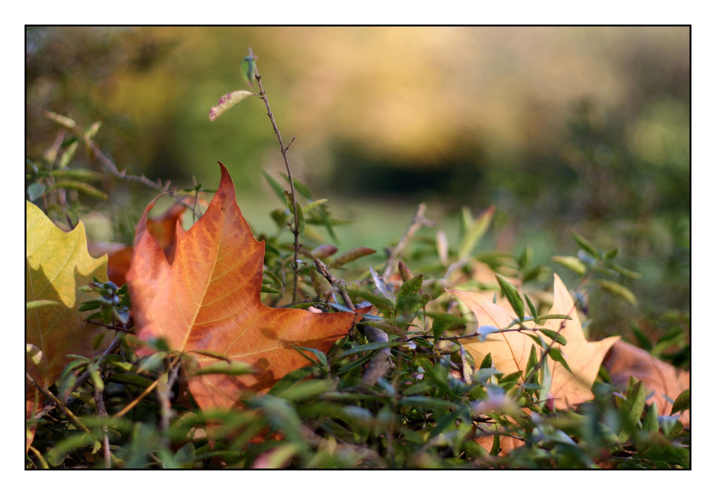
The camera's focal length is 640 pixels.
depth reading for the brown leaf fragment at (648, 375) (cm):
44.3
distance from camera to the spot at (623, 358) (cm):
44.6
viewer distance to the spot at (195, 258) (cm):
30.4
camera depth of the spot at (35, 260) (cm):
32.3
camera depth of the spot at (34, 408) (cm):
29.6
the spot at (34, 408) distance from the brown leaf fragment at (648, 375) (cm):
38.0
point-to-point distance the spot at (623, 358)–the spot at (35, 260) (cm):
37.5
